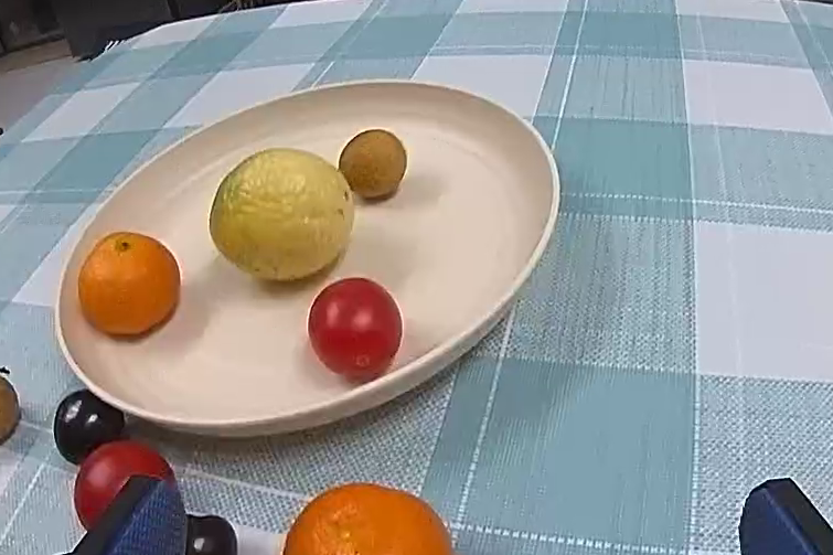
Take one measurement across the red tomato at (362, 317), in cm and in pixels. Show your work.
True size ≈ 3.2 cm
Endpoints: (325, 364), (385, 289)
Size in the image = √((385 − 325)² + (364 − 289)²) = 96 px
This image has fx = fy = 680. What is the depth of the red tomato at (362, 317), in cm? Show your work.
Distance = focal length × true size / size in the image = 680 × 3.2 / 96 = 22.7 cm
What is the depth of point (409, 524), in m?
0.165
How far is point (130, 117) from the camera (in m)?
0.448
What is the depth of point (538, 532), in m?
0.192
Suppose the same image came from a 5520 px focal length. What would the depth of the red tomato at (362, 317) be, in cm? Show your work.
Distance = focal length × true size / size in the image = 5520 × 3.2 / 96 = 184.0 cm
